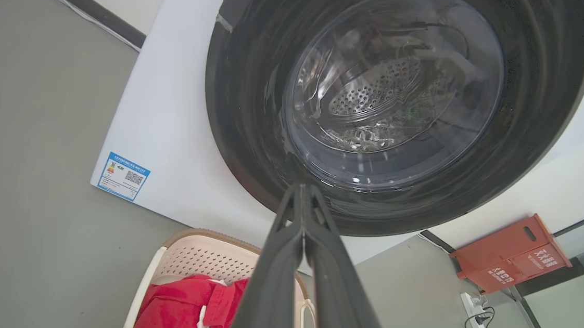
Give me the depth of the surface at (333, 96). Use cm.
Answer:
37.5 cm
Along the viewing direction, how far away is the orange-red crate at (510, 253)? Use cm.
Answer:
114.7 cm
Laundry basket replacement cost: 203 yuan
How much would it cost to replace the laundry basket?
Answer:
Replacing the laundry basket would cost 203 yuan.
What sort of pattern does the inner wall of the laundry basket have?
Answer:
Rows of small holes
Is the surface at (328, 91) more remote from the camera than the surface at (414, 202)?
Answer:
no
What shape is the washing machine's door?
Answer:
Round
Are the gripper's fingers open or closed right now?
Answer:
Closed
